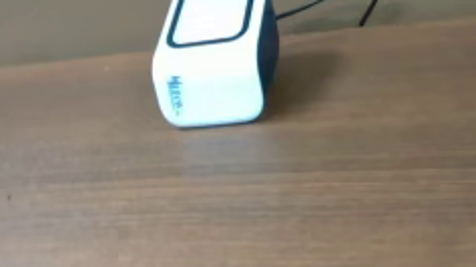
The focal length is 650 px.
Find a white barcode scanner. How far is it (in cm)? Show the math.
Location: (219, 39)
Opposite edges: (155, 54), (277, 45)
Apparent span = sqrt((277 - 155)**2 + (54 - 45)**2) = 122 px
True span ~ 10.0 cm
Depth = focal length * true span / apparent span = 650 * 10.0 / 122 = 53.3 cm
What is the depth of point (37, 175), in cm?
52.2
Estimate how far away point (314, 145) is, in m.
0.476
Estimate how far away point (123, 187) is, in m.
0.480
